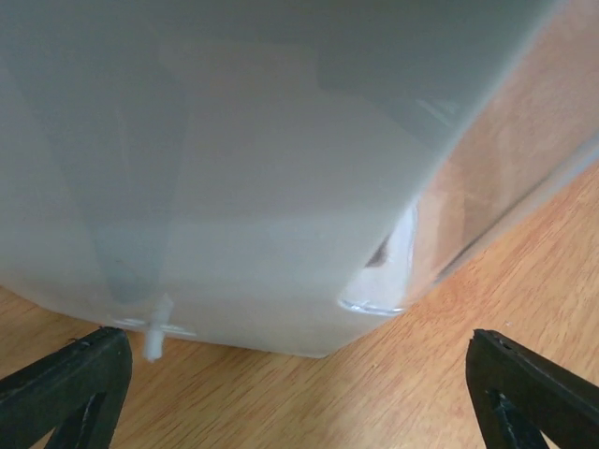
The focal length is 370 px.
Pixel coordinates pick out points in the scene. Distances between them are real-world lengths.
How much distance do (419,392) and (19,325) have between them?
13.5 cm

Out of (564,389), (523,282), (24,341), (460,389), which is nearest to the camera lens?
(564,389)

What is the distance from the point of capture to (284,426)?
119 millimetres

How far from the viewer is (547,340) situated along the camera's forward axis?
15.6 cm

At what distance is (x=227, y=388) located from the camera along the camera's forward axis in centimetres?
11.8

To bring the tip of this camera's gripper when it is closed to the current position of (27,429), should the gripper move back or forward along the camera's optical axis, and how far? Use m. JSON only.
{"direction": "back", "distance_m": 0.034}

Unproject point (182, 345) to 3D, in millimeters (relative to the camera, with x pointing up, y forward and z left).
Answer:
(-41, 119, 38)

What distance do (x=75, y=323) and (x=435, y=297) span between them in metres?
0.13

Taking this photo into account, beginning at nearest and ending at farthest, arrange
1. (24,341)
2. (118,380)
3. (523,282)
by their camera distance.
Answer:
1. (118,380)
2. (24,341)
3. (523,282)

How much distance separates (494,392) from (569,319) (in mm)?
113

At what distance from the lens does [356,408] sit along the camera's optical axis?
0.13m

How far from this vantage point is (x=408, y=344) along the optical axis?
139mm

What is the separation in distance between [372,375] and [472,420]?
0.04 metres

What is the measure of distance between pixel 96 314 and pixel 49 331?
0.02 meters

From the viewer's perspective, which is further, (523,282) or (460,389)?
(523,282)

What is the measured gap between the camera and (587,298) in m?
0.17

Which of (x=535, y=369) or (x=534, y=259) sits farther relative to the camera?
(x=534, y=259)

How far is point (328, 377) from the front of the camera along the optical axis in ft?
0.42

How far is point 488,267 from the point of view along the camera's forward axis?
16.1 cm

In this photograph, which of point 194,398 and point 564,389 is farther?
point 194,398

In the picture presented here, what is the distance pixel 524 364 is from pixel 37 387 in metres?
0.09

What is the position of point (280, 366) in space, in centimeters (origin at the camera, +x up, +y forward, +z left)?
(-4.9, 12.5, 0.6)

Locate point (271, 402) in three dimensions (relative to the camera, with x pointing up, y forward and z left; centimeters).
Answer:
(-6.0, 12.0, 0.8)

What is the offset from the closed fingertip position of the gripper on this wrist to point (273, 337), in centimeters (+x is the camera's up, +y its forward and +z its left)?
(-0.2, 1.7, 0.8)

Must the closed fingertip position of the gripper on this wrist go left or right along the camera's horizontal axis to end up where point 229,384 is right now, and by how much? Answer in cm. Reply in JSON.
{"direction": "left", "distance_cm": 2.2}

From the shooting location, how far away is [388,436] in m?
0.13

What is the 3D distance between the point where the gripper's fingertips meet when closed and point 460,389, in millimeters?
82
